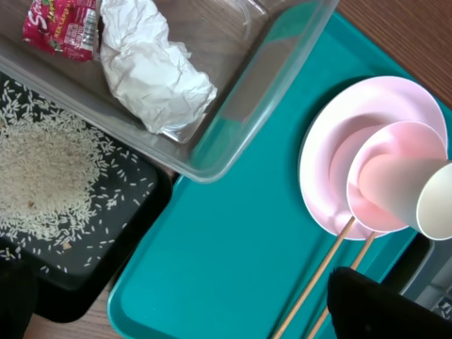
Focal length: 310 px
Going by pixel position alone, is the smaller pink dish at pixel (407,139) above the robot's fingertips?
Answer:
yes
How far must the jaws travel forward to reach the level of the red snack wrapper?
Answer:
about 21.5 cm
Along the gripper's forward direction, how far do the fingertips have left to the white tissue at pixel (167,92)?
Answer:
about 19.0 cm
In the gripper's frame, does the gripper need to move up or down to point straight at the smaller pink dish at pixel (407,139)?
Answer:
down
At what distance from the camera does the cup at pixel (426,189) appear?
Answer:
about 26.9 cm
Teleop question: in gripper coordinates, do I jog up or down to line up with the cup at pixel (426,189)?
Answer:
down
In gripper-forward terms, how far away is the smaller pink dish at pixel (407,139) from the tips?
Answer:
about 24.2 cm
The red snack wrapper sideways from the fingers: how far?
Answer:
10.4 cm to the left
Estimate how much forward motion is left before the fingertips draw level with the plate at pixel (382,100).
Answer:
about 25.8 cm
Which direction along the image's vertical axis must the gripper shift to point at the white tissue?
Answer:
up
